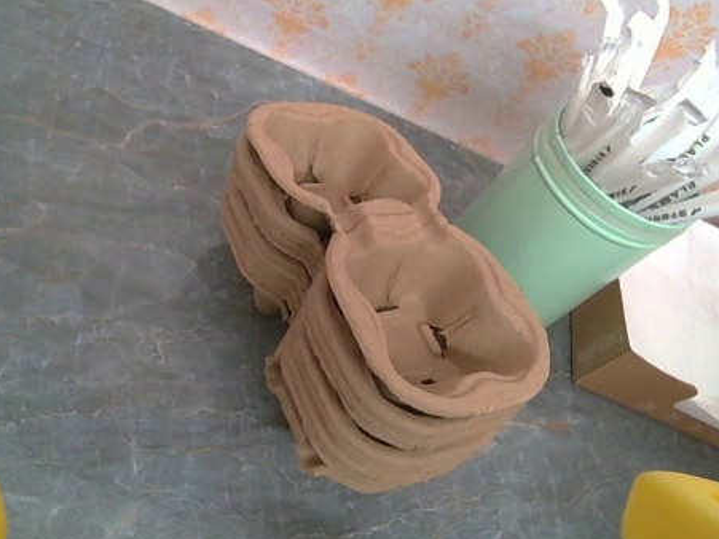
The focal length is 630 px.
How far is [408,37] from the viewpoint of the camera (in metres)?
0.548

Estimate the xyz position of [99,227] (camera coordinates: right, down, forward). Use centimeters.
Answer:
(-16.7, -2.7, 39.0)

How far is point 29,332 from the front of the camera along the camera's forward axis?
337mm

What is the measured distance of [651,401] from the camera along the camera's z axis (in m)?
0.482

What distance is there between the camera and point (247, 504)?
339mm

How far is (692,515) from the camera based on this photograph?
8.3cm

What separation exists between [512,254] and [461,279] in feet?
0.286

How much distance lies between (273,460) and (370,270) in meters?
0.129

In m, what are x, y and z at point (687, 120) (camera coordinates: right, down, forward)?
(0.156, -0.071, 0.311)

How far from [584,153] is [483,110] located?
25.1cm

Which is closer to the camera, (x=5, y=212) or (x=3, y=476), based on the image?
(x=3, y=476)

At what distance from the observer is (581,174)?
35.9 centimetres

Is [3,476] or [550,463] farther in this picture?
[550,463]

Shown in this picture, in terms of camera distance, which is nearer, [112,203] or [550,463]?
[112,203]

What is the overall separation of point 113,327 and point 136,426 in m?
0.061

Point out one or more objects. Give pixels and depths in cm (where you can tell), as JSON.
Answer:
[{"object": "sticks", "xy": [697, 145]}, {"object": "cup carriers", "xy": [392, 332]}, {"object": "green cup", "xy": [544, 241], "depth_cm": 39.3}]

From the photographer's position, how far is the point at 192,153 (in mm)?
455

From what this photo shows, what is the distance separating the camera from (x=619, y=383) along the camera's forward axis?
1.561 feet
